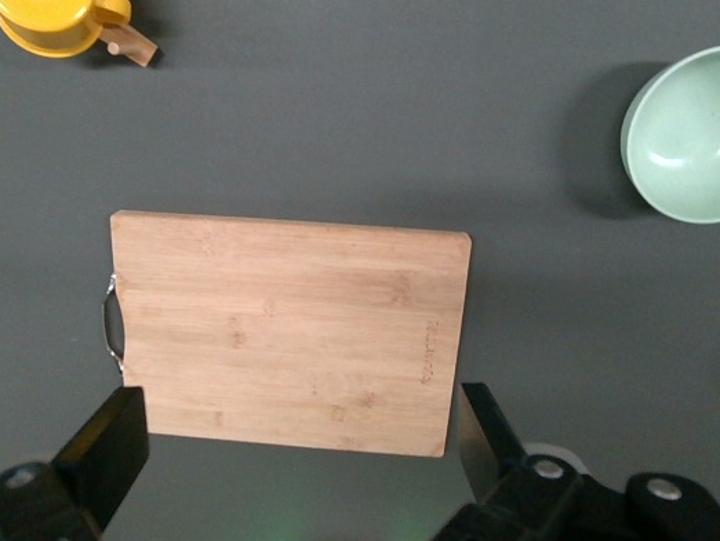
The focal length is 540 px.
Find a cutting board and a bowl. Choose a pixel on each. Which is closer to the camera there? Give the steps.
Cutting board: at (276, 331), depth ≈ 51.3 cm
Bowl: at (700, 122), depth ≈ 44.1 cm
Depths: 44.1 < 51.3
Closer to the camera: bowl
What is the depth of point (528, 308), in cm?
50.4
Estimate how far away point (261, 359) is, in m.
0.523
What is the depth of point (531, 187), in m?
0.472
